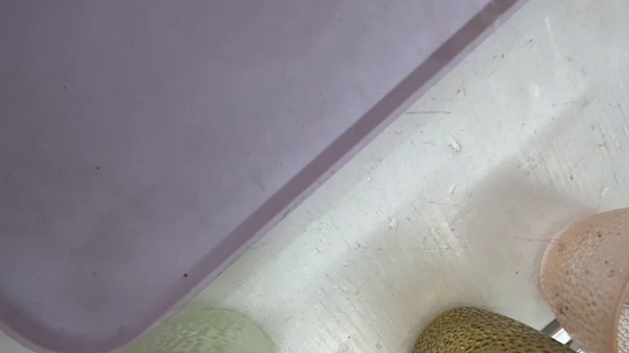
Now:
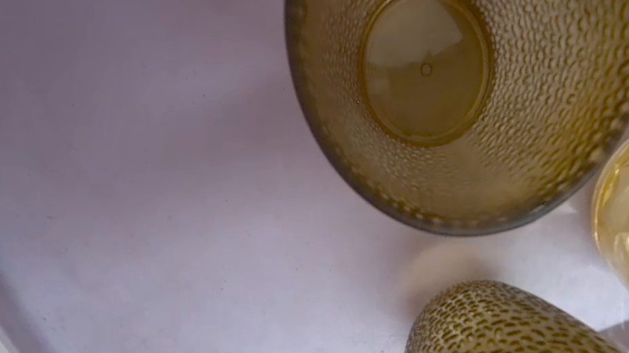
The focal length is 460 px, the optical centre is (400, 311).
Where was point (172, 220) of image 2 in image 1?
out of view
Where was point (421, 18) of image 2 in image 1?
out of view
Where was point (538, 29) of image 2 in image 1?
out of view
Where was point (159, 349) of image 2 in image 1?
[26, 180]
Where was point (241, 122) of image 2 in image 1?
out of view
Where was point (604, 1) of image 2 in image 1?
out of view
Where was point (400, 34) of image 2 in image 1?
out of view
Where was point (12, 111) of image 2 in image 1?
out of view
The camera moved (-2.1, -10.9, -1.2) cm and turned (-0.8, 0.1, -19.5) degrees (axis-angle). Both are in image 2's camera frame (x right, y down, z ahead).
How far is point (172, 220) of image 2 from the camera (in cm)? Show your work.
In image 1: out of view, so can't triangulate
Depth ≈ 16.9 cm
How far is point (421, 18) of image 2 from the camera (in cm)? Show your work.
In image 1: out of view, so can't triangulate
Depth ≈ 15.3 cm
